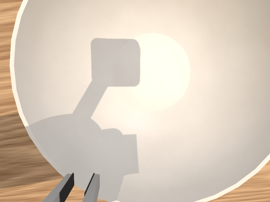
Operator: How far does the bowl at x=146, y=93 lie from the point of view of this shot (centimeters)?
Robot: 22
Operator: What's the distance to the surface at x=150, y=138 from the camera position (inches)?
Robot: 8
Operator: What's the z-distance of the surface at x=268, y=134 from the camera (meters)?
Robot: 0.15
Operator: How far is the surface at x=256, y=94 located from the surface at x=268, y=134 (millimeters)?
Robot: 36
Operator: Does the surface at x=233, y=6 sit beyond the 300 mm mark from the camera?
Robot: No
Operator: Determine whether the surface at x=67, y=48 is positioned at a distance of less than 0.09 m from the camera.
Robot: No
